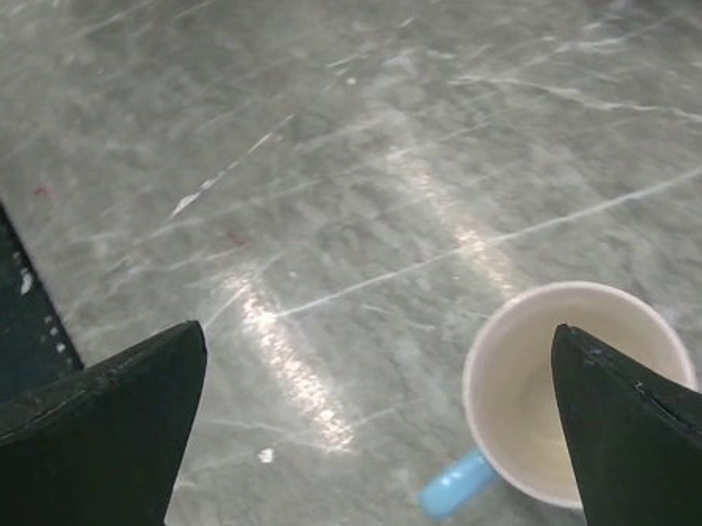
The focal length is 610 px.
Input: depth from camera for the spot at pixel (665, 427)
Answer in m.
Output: 0.083 meters
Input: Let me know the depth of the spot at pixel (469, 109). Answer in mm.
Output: 379 millimeters
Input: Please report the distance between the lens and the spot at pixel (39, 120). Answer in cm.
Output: 49.1 centimeters
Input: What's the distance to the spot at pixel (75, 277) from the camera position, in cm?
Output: 43.5 centimeters
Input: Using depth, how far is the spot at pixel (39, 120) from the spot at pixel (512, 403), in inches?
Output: 16.4 inches
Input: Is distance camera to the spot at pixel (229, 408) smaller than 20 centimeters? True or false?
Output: false
